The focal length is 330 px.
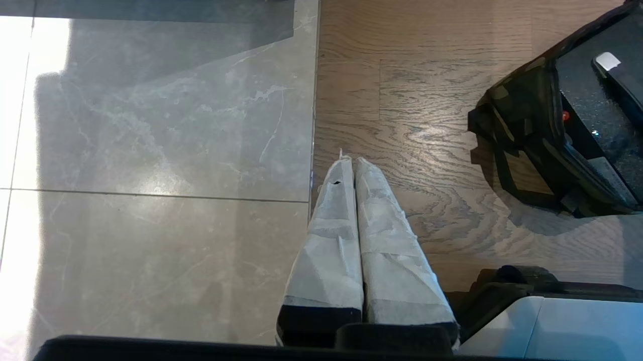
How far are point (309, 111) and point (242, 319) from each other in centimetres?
41.9

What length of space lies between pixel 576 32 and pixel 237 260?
668 mm

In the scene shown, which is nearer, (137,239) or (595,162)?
(595,162)

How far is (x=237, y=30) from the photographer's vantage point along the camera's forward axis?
0.663 metres

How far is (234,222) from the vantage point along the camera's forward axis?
61.9 cm

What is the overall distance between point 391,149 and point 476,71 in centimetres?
23.5

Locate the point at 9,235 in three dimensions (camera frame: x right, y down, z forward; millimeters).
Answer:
(-623, 99, 627)

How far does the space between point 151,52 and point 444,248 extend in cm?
70.3

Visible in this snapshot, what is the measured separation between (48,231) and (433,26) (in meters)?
0.868

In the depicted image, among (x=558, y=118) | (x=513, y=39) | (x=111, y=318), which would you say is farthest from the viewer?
(x=513, y=39)

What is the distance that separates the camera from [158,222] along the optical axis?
24.39 inches

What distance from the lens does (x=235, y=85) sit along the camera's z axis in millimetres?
649

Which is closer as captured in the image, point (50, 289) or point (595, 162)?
point (595, 162)

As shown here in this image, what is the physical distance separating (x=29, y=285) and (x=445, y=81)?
35.63 inches

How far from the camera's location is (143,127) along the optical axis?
639 millimetres

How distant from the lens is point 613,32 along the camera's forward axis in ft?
1.597

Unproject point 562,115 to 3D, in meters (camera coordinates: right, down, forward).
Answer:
(0.350, -0.104, 0.481)

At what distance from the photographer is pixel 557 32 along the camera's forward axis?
65.6 centimetres

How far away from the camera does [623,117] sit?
487 mm

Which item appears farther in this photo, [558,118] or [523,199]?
[523,199]

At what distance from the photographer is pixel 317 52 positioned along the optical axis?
657 millimetres

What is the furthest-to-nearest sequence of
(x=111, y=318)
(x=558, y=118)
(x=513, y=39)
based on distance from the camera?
(x=513, y=39) → (x=111, y=318) → (x=558, y=118)

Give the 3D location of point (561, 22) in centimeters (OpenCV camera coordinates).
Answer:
(47.5, -33.2, 65.9)
